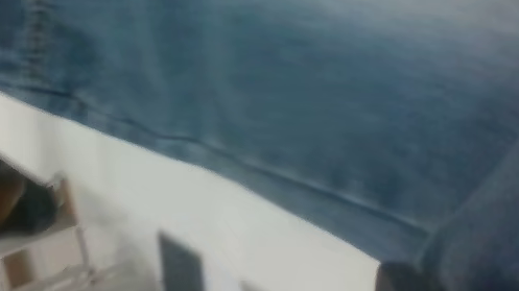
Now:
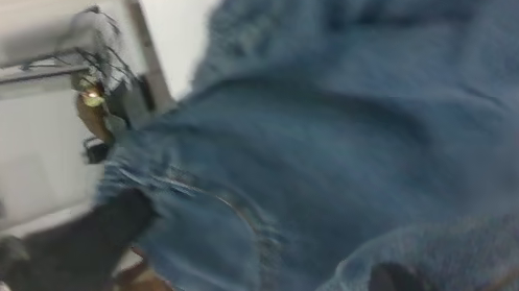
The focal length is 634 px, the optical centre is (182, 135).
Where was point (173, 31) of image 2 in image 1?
out of view
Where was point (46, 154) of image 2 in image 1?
out of view
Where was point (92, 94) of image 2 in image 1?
out of view
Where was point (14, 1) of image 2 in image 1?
out of view
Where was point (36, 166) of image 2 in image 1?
out of view
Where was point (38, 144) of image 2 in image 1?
out of view
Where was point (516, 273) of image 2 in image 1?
on the gripper
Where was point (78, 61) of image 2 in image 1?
out of view
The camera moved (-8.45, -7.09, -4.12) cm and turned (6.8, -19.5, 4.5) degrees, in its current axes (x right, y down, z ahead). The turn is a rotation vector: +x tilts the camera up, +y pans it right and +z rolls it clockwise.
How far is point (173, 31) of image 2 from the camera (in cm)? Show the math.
Match in image 1: out of view, so can't triangulate
Depth ≈ 84.6 cm
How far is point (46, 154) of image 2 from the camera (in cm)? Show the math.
Match in image 1: out of view, so can't triangulate
Depth ≈ 323.0 cm
